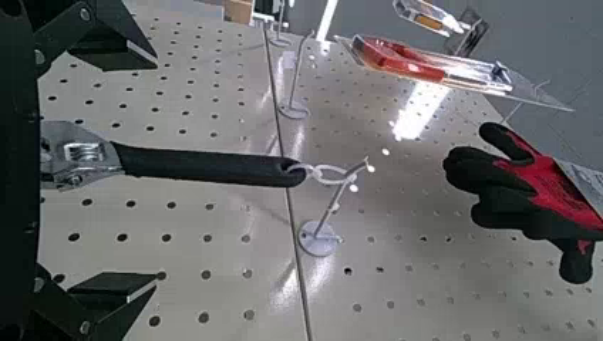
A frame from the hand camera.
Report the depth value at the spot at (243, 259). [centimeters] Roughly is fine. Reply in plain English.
Along the camera's viewing axis, the spot at (243, 259) is 23 cm out.

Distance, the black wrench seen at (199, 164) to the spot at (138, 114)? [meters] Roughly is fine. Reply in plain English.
The direct distance between the black wrench seen at (199, 164) and the spot at (138, 114) works out to 0.18 m.

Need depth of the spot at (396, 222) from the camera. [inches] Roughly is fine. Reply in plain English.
The spot at (396, 222) is at a depth of 12 in.

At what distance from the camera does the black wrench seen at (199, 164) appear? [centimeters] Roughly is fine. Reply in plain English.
In this image, the depth of the black wrench seen at (199, 164) is roughly 16 cm.

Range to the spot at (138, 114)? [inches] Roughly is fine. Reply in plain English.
The camera is separated from the spot at (138, 114) by 12 in.

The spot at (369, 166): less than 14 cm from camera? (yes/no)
No

